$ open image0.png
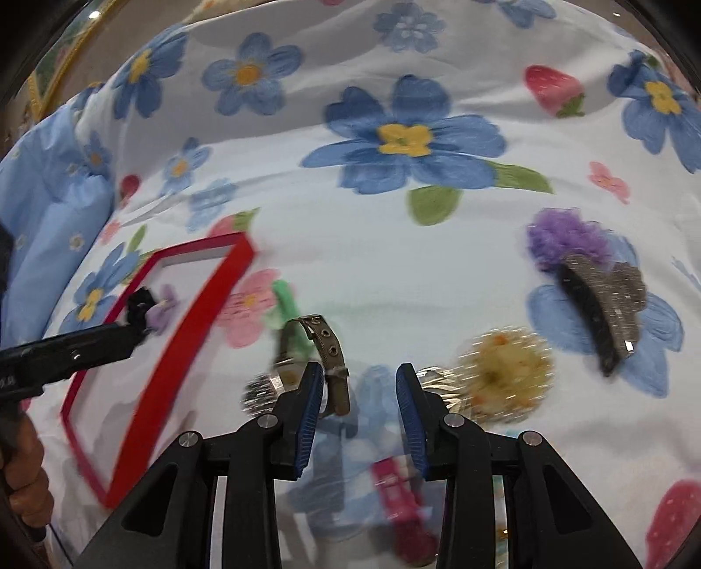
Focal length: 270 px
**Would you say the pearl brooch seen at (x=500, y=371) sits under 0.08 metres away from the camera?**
nope

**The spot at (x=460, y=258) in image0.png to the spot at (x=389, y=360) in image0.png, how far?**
I'd say 0.100 metres.

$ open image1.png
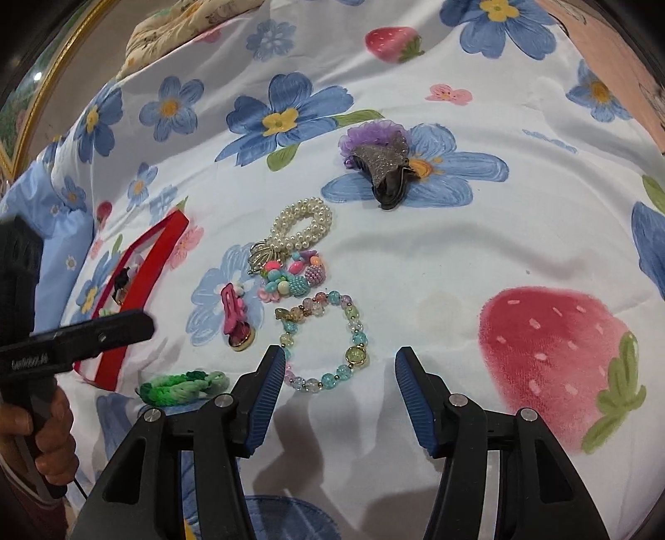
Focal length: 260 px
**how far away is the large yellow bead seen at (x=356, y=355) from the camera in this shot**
Looks like 0.137 metres.

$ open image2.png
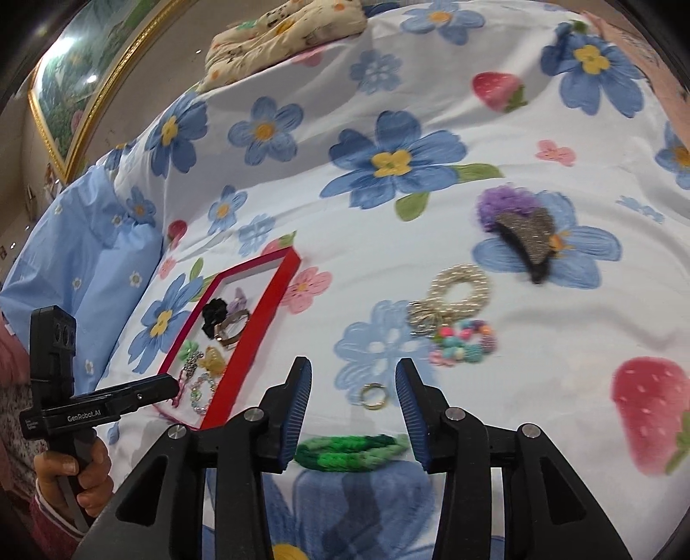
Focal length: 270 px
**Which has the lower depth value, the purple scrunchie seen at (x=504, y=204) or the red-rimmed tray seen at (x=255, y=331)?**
Closer: the purple scrunchie

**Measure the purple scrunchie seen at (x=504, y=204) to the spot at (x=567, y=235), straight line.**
0.083 metres or so.

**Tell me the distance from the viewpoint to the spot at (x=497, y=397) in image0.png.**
0.115 metres from the camera.

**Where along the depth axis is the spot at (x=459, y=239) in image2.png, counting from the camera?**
The spot at (x=459, y=239) in image2.png sits about 0.284 metres away.

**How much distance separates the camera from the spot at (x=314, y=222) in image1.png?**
Estimated at 0.211 metres.

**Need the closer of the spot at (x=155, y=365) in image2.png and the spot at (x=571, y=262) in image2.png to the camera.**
The spot at (x=571, y=262) in image2.png.

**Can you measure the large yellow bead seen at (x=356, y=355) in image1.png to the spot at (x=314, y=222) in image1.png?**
Roughly 0.121 metres.

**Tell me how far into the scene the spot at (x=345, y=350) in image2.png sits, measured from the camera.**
0.250 metres or so.

